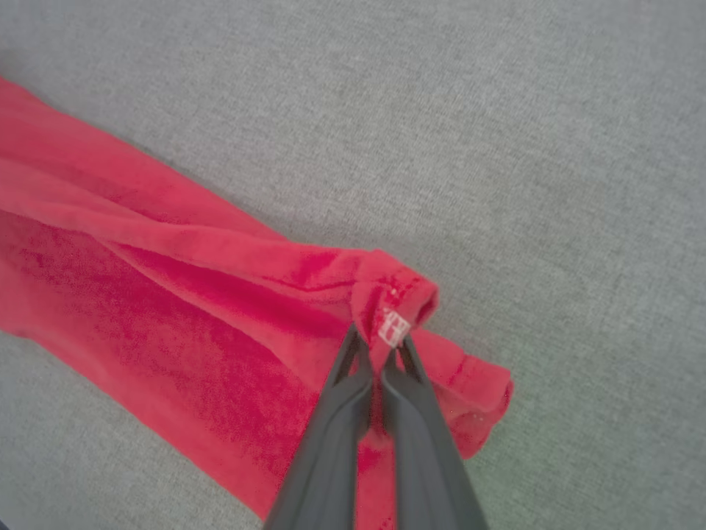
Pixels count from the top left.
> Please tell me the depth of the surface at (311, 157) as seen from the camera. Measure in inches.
I'd estimate 7.3 in.
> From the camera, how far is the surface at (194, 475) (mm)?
Maybe 174 mm.
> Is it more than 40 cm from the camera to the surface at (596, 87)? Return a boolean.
false
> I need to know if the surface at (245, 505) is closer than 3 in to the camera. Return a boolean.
false
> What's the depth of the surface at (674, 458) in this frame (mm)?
The surface at (674, 458) sits about 138 mm away.
